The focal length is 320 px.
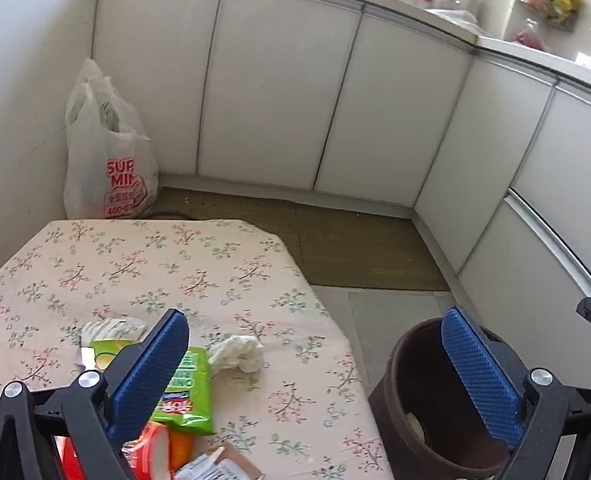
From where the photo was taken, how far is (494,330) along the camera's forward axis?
2.168 ft

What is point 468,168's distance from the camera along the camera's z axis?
2.738 ft

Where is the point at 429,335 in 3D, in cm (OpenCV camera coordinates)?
(20.1, 14.8, 43.4)

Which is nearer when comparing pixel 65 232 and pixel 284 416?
pixel 284 416

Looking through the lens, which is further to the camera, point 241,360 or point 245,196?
point 245,196

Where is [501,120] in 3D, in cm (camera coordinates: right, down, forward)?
(56.1, -32.4, 68.4)

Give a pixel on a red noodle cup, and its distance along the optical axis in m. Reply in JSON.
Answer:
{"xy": [151, 464], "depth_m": 0.174}

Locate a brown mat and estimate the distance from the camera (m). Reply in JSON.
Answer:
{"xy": [347, 244], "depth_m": 1.028}

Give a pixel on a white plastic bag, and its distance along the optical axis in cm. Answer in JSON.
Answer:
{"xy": [108, 162], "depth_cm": 73.0}

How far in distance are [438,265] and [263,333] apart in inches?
32.50

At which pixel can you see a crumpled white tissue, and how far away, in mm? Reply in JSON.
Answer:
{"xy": [236, 352], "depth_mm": 334}

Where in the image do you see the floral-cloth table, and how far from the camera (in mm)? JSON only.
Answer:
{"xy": [218, 255], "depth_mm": 503}

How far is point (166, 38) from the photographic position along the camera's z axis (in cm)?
71.2

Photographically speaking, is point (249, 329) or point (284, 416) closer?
point (284, 416)

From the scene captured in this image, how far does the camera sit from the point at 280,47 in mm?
769

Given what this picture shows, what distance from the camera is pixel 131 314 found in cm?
37.4

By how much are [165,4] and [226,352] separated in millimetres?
890

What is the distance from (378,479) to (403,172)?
0.983 meters

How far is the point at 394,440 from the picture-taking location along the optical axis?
1.012 feet

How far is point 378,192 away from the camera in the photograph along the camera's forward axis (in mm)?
1107

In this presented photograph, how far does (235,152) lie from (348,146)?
1.203 feet

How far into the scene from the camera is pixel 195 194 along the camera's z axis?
3.513 feet

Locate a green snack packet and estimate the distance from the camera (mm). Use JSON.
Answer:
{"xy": [182, 392], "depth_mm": 282}
